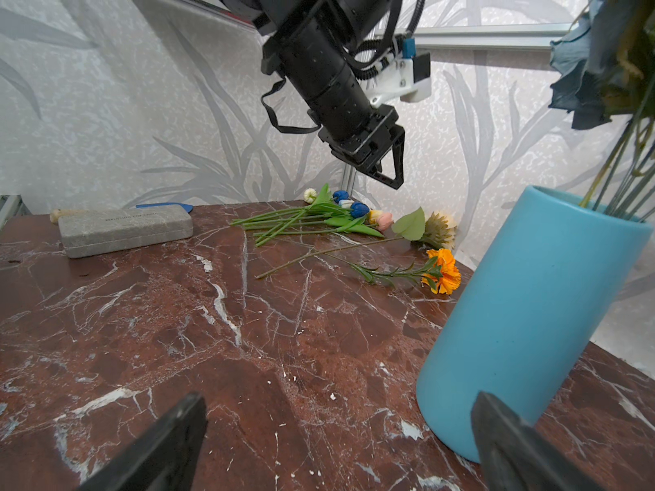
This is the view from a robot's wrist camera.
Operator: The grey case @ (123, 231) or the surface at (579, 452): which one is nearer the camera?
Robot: The surface at (579, 452)
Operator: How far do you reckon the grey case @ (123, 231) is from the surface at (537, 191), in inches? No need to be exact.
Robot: 20 in
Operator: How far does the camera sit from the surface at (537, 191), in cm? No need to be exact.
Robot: 18 cm
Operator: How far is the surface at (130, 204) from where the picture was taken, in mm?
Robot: 607 mm
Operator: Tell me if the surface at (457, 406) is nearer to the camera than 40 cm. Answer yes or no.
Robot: Yes
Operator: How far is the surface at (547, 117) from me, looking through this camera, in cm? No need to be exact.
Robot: 47 cm
